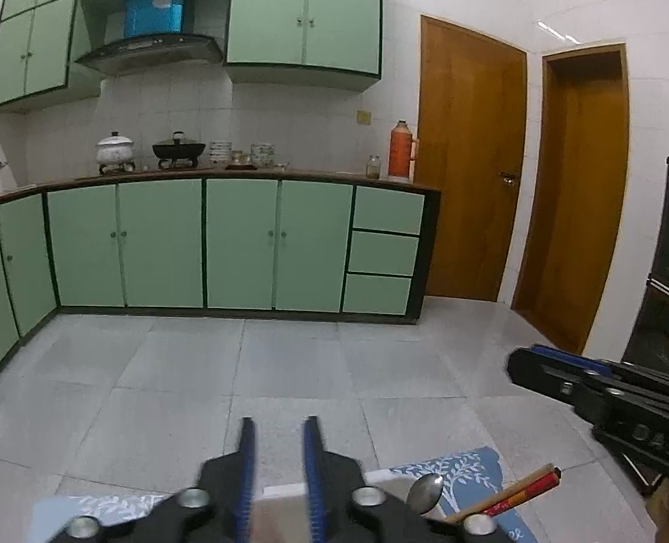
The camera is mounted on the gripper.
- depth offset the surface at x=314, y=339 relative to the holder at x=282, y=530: 61.6 inches
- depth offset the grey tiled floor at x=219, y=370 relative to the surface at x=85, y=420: 17.4 inches
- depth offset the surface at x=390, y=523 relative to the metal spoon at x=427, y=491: -7.1 inches
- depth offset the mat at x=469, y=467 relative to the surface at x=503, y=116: -74.1 inches
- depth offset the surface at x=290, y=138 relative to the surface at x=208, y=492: 82.5 inches
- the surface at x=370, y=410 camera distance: 51.0 inches
